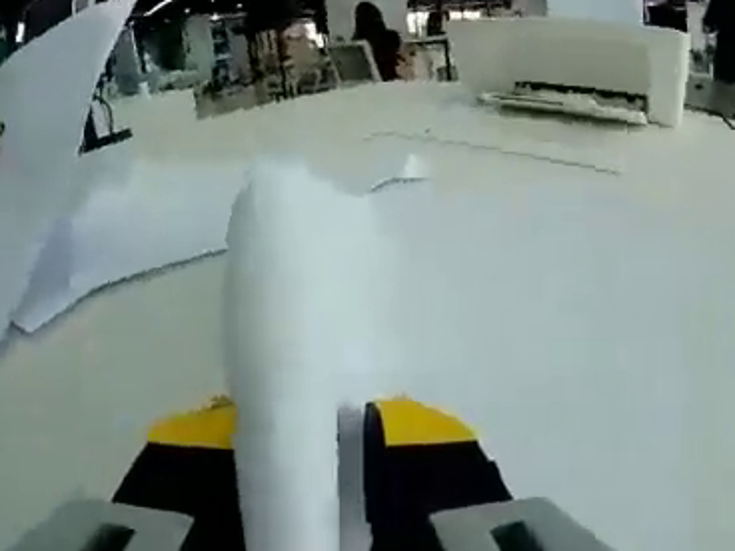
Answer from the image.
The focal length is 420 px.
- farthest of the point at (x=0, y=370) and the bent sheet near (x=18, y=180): The bent sheet near (x=18, y=180).
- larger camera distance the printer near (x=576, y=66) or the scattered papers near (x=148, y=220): The printer.
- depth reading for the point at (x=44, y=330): 17 cm.
